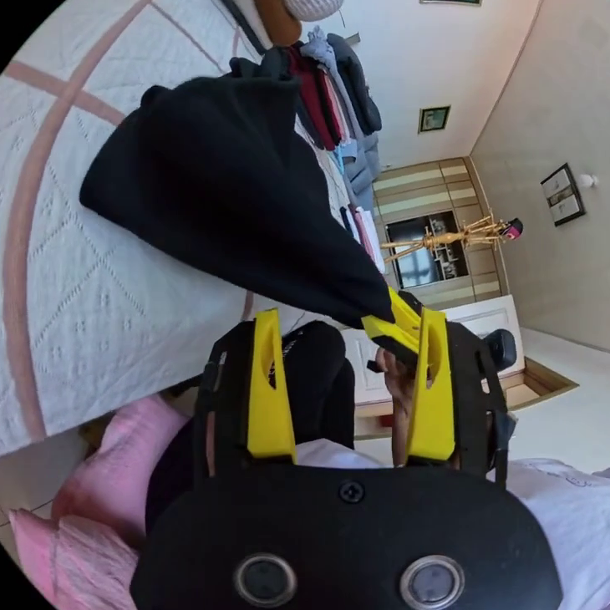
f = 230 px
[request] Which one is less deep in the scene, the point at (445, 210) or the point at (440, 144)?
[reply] the point at (440, 144)
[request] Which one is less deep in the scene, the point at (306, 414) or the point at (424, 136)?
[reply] the point at (306, 414)
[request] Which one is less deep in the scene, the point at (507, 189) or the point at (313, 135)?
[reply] the point at (313, 135)
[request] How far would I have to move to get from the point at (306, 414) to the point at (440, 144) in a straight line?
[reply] 4.30 m
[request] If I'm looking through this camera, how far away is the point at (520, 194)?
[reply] 2.08 m
